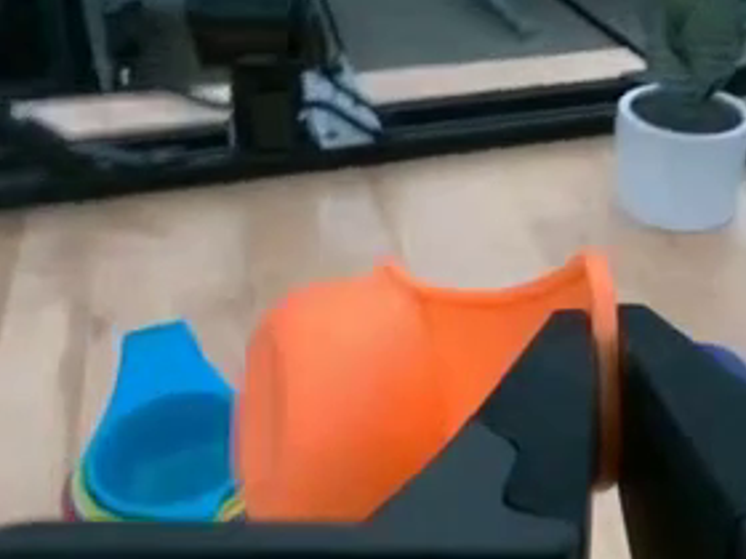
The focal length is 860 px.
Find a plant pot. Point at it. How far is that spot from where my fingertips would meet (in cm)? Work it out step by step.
Where the fingertips would meet: at (587, 342), depth ≈ 10.9 cm
Plant pot: at (680, 169), depth ≈ 58.0 cm
Forward = object depth - fingertip depth = 58.0 - 10.9 = 47.1 cm
Right of the fingertips ≈ 10.9 cm
Down from the fingertips ≈ -3.7 cm
Total distance = sqrt(forward^2 + right^2 + down^2) = sqrt(47.1^2 + 10.9^2 + (-3.7)^2) = 48.5 cm
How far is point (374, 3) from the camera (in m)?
3.484
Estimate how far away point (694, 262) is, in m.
0.571
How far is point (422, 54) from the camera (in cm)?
303.9
